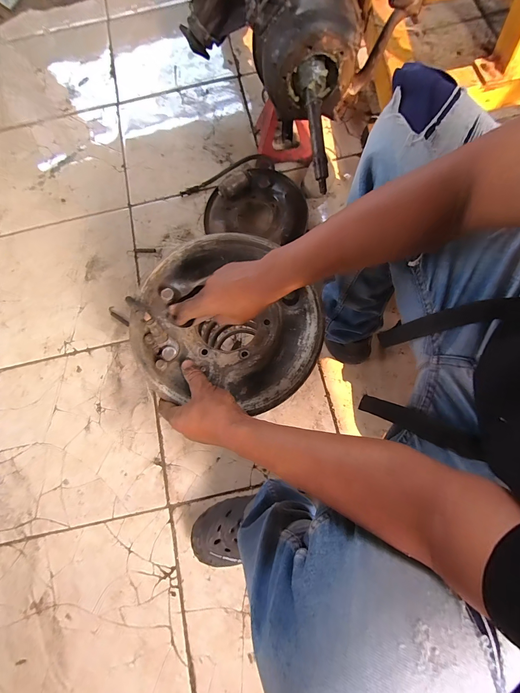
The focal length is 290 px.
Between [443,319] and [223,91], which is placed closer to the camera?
[443,319]

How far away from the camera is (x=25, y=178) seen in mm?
871

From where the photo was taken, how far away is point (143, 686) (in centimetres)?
57.4

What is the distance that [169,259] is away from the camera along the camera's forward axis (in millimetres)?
437

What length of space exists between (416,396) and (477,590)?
0.707ft

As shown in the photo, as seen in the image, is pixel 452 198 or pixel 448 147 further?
pixel 448 147

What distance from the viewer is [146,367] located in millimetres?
399

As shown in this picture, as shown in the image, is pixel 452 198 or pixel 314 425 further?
pixel 314 425

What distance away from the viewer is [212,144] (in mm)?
891

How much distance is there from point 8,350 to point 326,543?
2.856ft

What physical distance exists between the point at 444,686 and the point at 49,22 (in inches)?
71.23

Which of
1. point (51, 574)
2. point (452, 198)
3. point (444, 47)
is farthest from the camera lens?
point (444, 47)

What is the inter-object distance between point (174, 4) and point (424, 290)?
136.7cm

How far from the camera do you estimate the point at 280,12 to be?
45.8cm

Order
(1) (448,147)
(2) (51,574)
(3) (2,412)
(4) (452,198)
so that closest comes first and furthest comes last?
(4) (452,198), (1) (448,147), (2) (51,574), (3) (2,412)

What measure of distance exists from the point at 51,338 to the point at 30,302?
12.5 cm

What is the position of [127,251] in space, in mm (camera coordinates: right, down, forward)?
(-363, -260, 803)

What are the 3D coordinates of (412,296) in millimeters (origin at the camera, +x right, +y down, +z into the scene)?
(206, -68, 398)

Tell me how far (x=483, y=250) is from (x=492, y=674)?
38.2 cm

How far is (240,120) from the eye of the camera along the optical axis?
904 mm

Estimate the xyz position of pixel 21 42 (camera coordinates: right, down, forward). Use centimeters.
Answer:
(-81.9, -104.2, 100.8)

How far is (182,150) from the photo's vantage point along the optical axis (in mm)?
877

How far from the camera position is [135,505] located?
65.8cm
